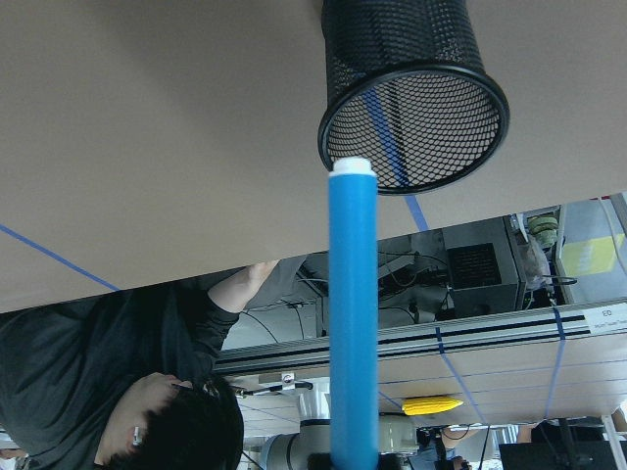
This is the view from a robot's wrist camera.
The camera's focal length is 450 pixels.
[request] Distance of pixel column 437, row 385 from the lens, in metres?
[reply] 1.289 metres
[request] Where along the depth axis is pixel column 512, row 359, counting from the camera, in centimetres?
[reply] 105.4 centimetres
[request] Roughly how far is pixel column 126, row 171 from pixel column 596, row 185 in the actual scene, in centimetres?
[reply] 42.6 centimetres
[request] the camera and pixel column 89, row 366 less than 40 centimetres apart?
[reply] no
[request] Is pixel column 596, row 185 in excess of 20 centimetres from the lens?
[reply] yes
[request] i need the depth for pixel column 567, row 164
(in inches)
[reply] 15.4 inches
